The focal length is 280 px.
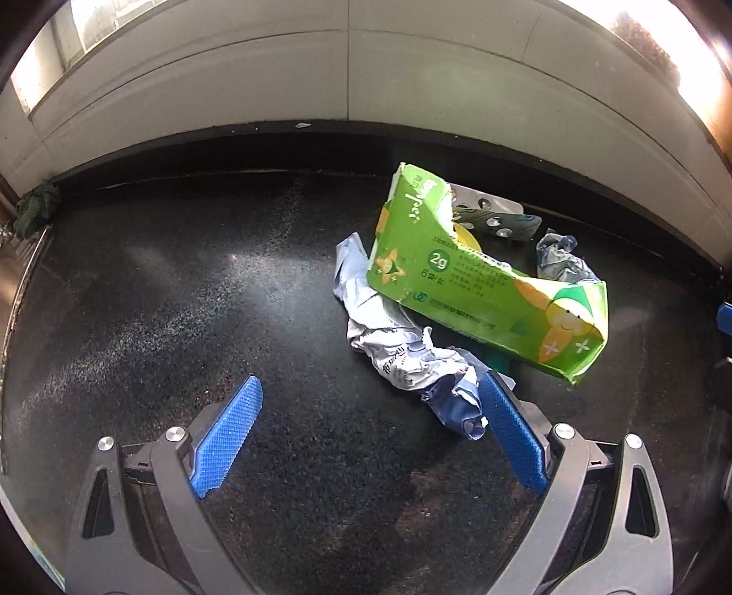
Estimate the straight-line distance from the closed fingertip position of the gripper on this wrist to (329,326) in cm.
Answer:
3.8

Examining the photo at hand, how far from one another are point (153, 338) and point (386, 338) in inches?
6.01

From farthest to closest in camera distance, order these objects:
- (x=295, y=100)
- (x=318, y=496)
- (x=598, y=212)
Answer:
(x=598, y=212)
(x=295, y=100)
(x=318, y=496)

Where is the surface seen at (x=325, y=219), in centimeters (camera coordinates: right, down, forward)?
(-3.0, -5.3, 18.9)

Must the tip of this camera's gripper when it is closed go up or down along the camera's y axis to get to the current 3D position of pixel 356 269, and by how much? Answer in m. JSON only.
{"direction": "up", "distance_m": 0.050}

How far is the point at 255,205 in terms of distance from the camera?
19.4cm

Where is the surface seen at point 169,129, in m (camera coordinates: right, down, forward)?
(-0.184, -0.155, 0.177)

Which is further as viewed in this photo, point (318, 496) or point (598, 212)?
point (598, 212)

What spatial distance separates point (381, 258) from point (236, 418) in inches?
3.70

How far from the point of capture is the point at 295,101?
0.548ft

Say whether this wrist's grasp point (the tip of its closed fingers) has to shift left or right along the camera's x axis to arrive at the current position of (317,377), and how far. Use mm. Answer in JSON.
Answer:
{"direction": "left", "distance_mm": 26}

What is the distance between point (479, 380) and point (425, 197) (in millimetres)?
83

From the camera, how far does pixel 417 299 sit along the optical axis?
4.93 inches

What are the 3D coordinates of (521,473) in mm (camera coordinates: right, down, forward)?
(48, 55, 65)

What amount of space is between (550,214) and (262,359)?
254 mm

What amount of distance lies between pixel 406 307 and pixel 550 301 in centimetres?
6.5

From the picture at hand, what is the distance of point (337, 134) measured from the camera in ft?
0.586

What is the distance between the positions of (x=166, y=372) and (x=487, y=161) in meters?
0.265

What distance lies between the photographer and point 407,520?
111 millimetres

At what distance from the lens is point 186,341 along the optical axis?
14.7 cm

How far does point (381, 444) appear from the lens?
0.425 feet

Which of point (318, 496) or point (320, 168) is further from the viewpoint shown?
point (320, 168)

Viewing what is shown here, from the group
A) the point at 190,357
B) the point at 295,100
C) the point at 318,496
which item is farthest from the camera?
the point at 295,100

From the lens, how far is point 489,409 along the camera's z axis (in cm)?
9.8

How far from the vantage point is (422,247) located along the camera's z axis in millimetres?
118

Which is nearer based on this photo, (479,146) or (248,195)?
(479,146)

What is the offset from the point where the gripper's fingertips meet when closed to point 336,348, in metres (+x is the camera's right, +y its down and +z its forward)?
(-0.017, -0.006, 0.020)
